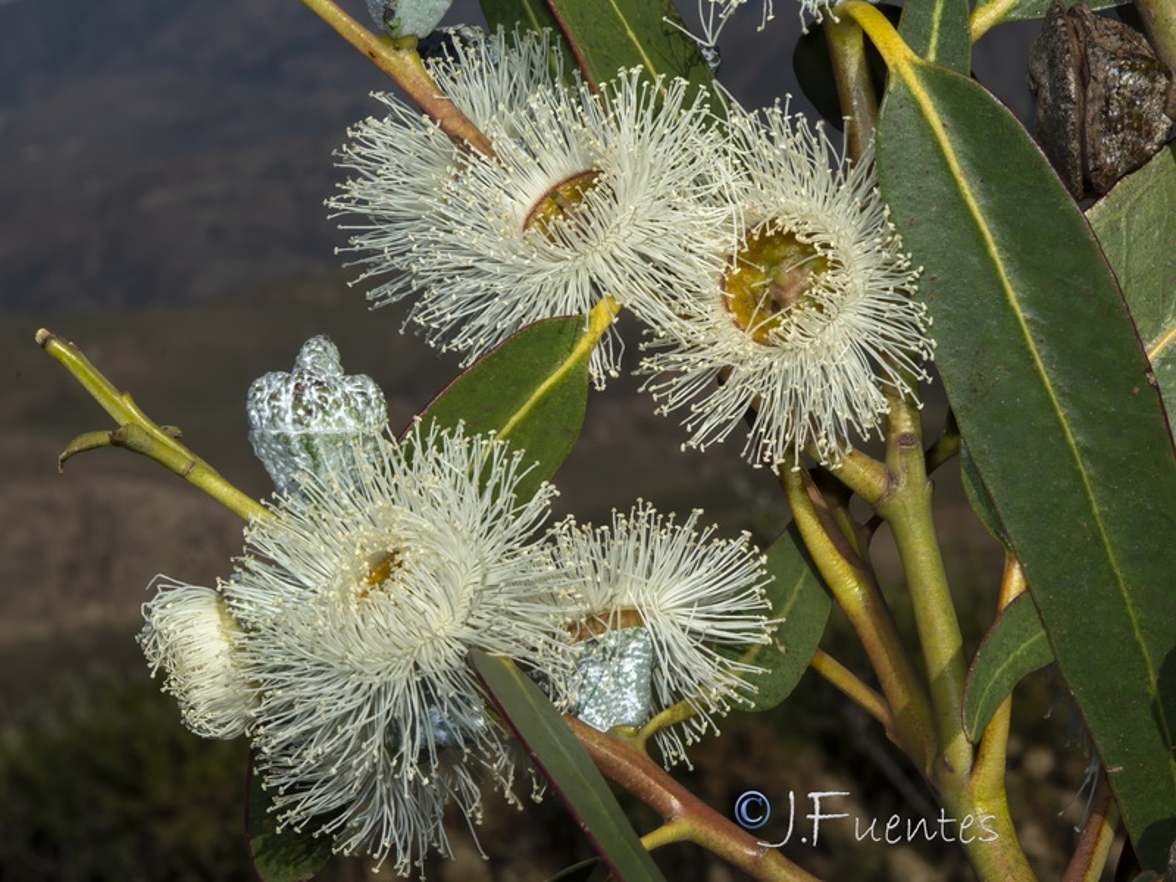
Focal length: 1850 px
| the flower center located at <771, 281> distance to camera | 29.4cm |
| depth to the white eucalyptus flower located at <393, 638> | 28.3cm |
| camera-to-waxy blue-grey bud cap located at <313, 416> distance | 27.7cm |
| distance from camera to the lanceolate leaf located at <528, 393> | 28.8cm |
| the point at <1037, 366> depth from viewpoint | 26.2cm |
